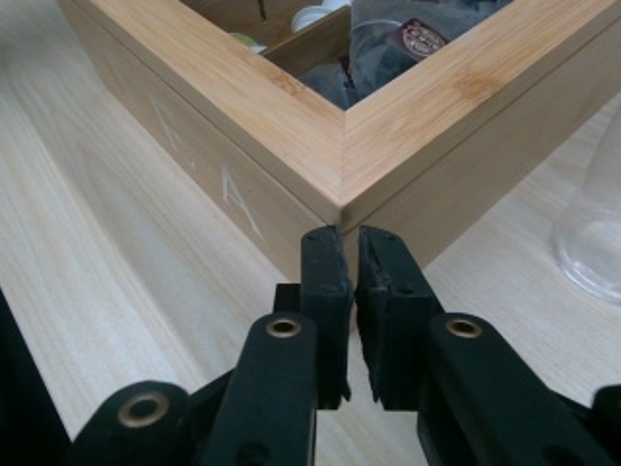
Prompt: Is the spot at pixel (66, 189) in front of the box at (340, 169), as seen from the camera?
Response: no

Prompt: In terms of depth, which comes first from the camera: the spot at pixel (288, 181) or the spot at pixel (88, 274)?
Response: the spot at pixel (288, 181)

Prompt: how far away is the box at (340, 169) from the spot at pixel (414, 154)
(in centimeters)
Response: ~2.0 centimetres

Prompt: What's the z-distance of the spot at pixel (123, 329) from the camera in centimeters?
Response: ~18.1 centimetres

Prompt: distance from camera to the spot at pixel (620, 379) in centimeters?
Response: ~15.5 centimetres

